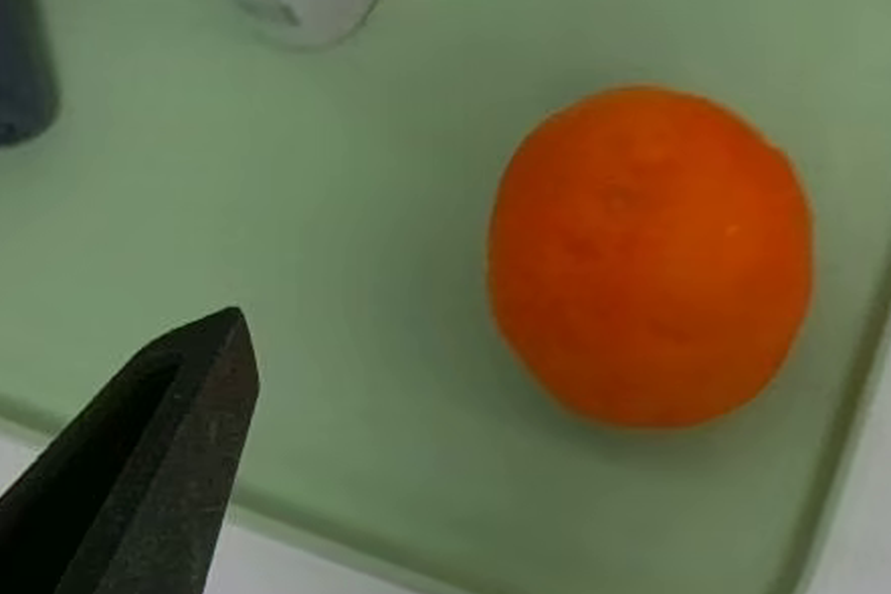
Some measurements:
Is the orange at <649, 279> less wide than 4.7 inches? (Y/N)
Y
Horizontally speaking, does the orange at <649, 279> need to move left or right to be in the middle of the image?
left
